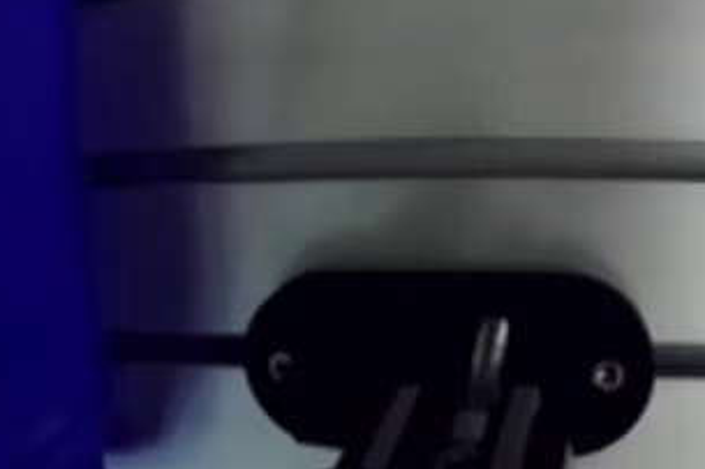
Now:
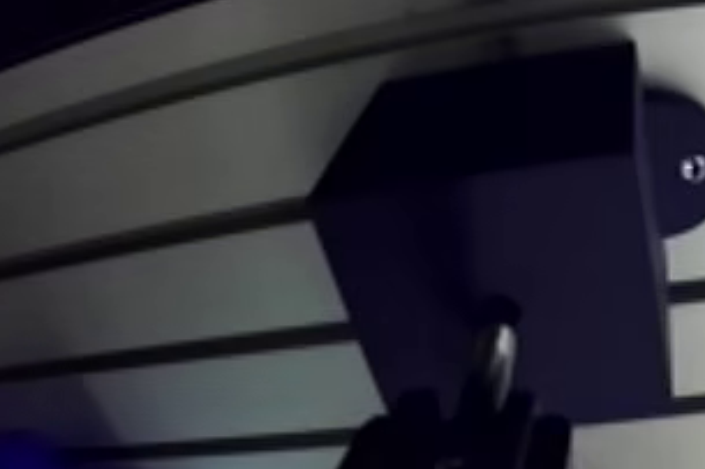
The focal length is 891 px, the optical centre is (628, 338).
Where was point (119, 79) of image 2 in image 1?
out of view
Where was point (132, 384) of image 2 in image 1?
out of view
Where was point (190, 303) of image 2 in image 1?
out of view
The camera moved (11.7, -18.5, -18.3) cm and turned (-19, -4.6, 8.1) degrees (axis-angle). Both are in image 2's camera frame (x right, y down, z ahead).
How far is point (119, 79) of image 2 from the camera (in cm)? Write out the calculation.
Match in image 1: out of view, so can't triangulate
Depth by eye ~ 23.5 cm
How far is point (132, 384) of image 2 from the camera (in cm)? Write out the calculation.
Match in image 1: out of view, so can't triangulate
Depth by eye ~ 31.5 cm
